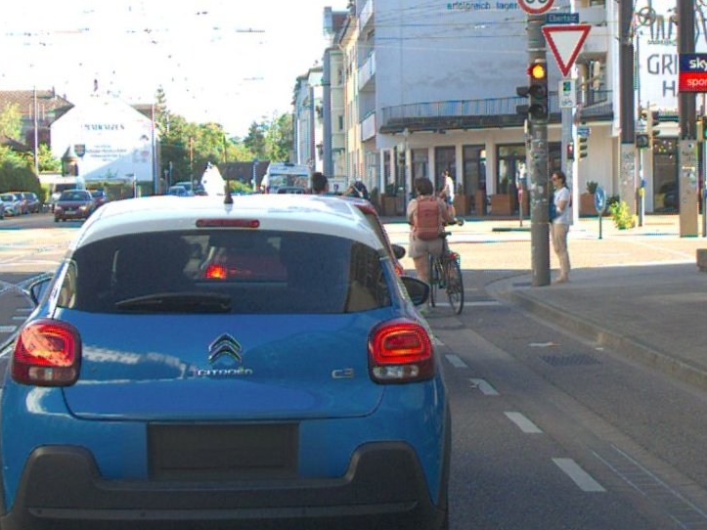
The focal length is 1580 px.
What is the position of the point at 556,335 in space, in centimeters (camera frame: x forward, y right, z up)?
(1660, 214, -71)

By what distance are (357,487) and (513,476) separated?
129 inches

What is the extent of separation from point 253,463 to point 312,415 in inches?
10.1

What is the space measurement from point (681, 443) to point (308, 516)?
15.1ft

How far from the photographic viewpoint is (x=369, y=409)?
18.4ft

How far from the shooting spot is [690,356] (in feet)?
42.9

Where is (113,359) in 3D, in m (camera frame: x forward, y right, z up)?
(5.63, -0.84, -0.32)

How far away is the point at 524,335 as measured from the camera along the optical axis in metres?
16.9

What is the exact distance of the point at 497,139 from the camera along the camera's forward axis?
7026cm

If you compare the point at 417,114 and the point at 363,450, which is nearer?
the point at 363,450

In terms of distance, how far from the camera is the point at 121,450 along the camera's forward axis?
18.1ft

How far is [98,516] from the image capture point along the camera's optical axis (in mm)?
5611

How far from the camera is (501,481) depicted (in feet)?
27.7

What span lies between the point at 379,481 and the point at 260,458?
43 centimetres

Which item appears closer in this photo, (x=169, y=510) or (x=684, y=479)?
(x=169, y=510)

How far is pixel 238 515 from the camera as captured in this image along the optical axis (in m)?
5.52

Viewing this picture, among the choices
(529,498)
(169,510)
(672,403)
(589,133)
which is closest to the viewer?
(169,510)

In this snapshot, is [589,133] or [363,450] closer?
[363,450]

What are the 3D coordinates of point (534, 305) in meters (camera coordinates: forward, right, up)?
(20.34, 2.33, -0.50)

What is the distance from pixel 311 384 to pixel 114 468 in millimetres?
733

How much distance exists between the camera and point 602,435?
10086mm

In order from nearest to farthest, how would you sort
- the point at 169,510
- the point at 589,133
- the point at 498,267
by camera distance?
the point at 169,510
the point at 498,267
the point at 589,133

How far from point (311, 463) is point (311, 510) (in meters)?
0.20
